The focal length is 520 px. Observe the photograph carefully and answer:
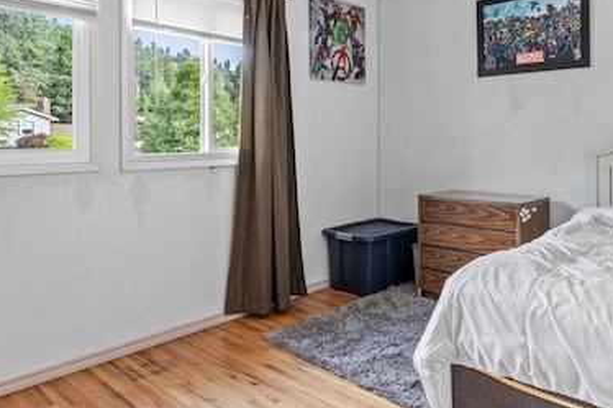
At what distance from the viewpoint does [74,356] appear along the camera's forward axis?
270 centimetres

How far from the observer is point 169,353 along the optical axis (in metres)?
2.88

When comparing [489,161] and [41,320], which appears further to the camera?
[489,161]

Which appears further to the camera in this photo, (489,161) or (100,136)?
(489,161)

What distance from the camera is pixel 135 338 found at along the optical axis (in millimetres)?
2930

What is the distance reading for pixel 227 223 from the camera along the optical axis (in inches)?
130

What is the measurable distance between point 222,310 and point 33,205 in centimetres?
128

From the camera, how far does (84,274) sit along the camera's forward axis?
8.88ft

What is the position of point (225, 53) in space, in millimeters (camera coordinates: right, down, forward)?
(-512, -964, 3282)

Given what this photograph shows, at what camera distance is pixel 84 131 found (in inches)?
106

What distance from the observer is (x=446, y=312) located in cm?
172

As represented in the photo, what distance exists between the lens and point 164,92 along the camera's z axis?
3.01 metres

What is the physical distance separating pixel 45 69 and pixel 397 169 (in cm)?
272

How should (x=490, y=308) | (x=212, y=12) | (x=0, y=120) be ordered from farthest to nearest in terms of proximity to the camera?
(x=212, y=12), (x=0, y=120), (x=490, y=308)

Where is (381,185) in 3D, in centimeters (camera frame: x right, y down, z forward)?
(65, -16, 446)

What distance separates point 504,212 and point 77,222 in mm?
2412

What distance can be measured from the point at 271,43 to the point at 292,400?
2.12m

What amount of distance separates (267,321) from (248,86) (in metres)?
1.46

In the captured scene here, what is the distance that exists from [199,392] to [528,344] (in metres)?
1.50

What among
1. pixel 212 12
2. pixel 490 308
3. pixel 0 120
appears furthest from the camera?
pixel 212 12

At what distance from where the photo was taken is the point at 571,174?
133 inches

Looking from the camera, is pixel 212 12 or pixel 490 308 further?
pixel 212 12

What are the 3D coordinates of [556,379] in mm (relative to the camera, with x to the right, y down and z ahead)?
(693, 481, 1457)
